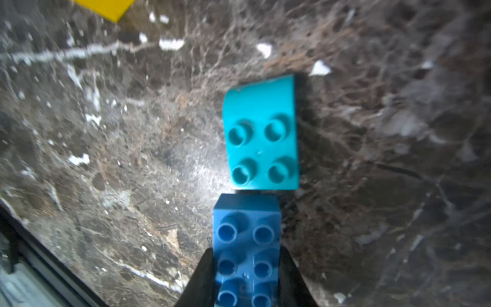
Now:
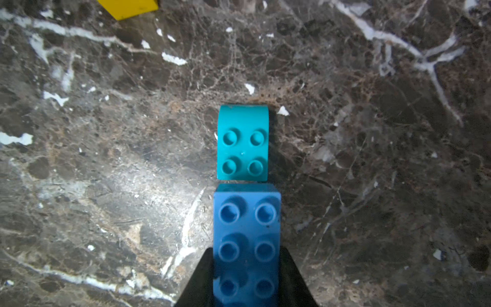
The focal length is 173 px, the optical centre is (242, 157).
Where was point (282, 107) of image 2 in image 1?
[318, 63]
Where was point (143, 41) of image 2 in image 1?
[141, 35]
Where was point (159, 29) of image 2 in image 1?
[151, 13]
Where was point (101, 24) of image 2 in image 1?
[105, 32]
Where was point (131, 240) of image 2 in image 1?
[171, 244]
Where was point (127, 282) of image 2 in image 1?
[176, 281]
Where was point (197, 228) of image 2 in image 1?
hidden
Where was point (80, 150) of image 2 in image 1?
[119, 163]
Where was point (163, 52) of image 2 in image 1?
[160, 40]
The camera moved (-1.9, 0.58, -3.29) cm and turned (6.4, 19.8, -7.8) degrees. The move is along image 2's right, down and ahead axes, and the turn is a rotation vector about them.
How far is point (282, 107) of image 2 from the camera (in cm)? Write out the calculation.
In image 1: (318, 63)
Lens distortion: small, but non-square pixels can throw off triangulation
Estimated depth ~ 12.4 cm
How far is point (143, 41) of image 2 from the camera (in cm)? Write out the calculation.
In image 1: (141, 35)
Lens distortion: small, but non-square pixels can throw off triangulation
Estimated depth ~ 12.4 cm
